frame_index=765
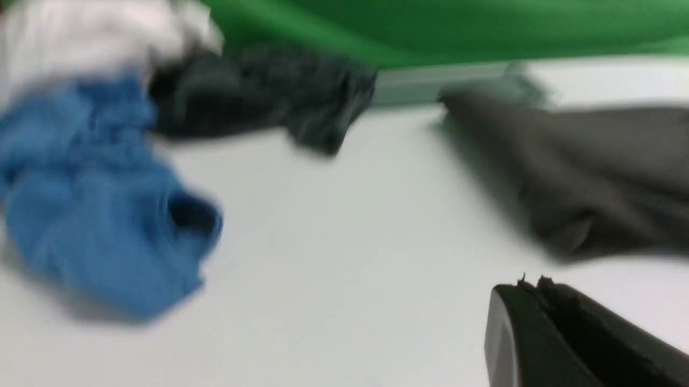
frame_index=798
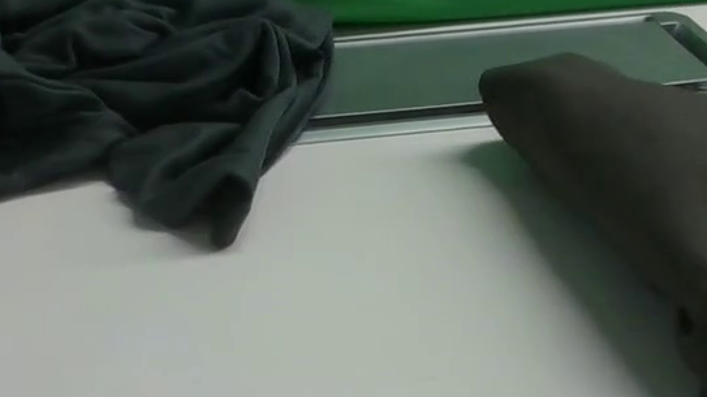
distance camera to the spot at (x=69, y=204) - 49.7 cm
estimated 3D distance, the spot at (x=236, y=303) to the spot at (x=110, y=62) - 15.6 cm
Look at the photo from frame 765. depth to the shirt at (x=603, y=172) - 36.6 cm
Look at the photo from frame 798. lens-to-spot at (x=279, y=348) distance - 40.7 cm
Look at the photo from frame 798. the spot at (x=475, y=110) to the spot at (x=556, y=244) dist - 12.7 cm
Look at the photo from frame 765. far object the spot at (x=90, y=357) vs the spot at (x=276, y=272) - the spot at (x=276, y=272)
